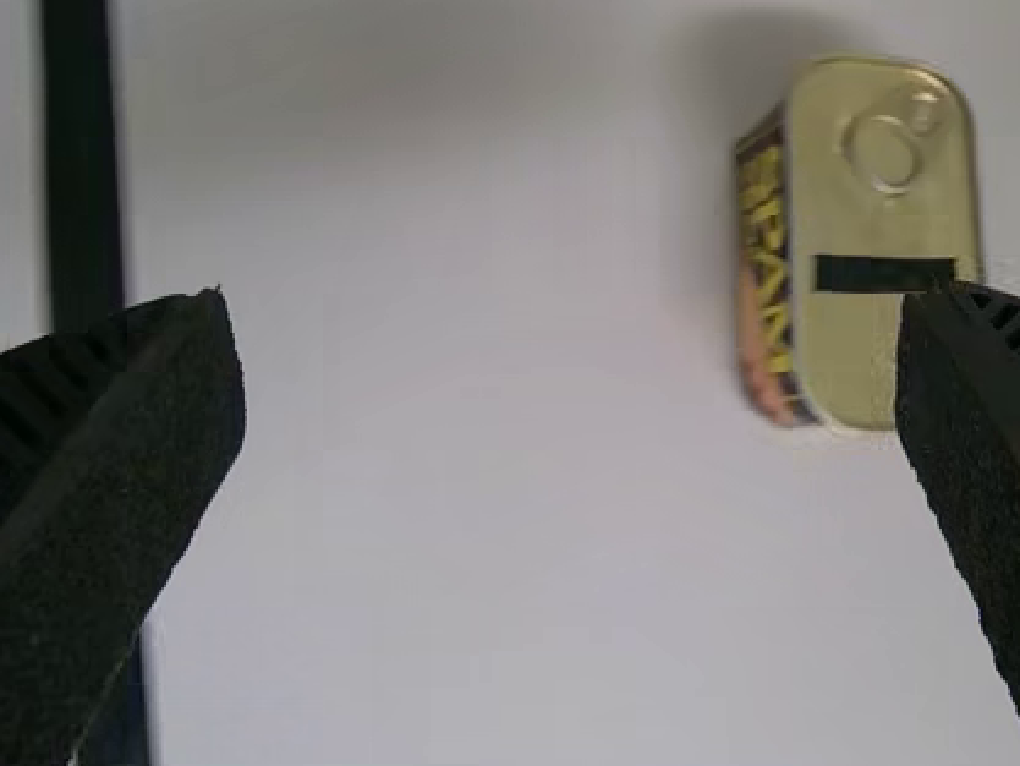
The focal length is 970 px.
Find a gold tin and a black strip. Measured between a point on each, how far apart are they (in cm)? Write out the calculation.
Gold tin: at (857, 174), depth ~ 25.2 cm
Black strip: at (845, 277), depth ~ 24.6 cm
Offset across the image ~ 2.7 cm
Depth offset = 25.2 - 24.6 = 0.6 cm
Straight-line distance = sqrt(offset across the image**2 + depth offset**2) = sqrt(2.7**2 + 0.6**2) = 2.8 cm
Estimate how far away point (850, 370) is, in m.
0.24
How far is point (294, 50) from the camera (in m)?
0.27
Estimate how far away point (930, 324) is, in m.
0.10
